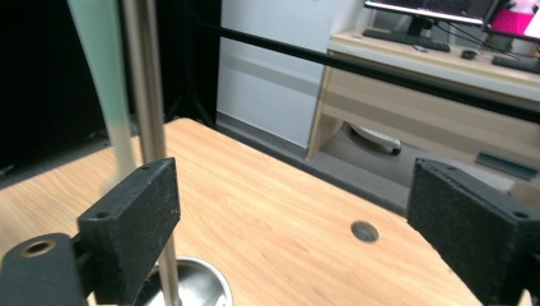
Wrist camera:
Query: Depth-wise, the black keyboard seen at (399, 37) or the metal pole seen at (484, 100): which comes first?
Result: metal pole
